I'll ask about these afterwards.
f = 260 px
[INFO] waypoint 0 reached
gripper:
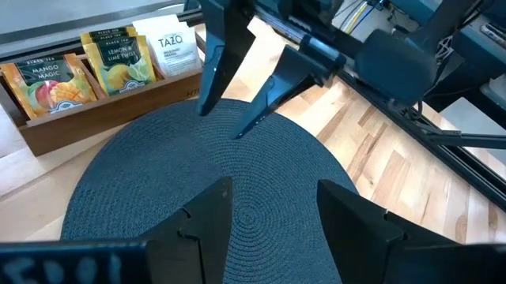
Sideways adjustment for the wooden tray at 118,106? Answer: Left 17.1cm.
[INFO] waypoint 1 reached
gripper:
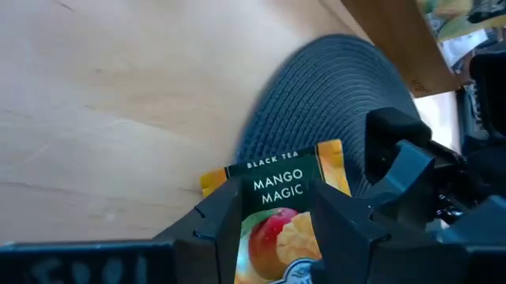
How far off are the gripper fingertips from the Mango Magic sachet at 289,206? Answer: 0.9cm.
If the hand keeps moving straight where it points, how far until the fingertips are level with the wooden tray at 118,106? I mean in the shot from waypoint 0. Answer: 19.9cm.
